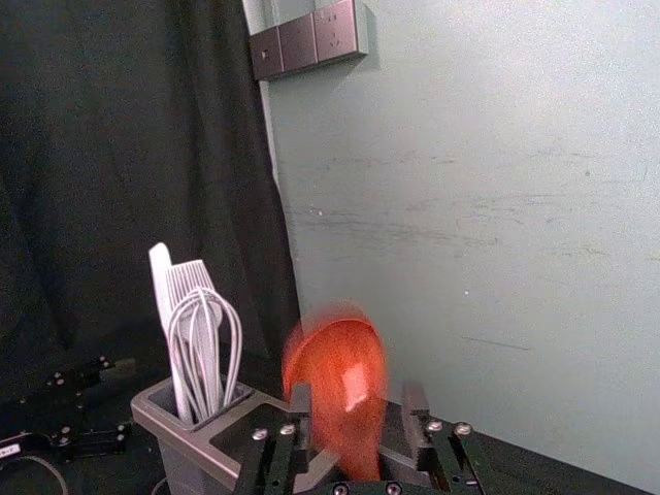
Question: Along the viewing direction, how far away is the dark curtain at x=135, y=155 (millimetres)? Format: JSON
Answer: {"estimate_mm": 772}

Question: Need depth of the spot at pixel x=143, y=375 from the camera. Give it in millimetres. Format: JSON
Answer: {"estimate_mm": 635}

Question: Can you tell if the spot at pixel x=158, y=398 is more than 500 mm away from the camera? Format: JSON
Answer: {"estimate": false}

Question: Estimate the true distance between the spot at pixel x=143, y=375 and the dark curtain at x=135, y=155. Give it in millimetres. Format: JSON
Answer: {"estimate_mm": 411}

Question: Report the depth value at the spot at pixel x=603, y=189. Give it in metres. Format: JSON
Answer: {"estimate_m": 0.570}

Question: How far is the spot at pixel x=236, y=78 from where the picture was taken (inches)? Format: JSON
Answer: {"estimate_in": 33.2}

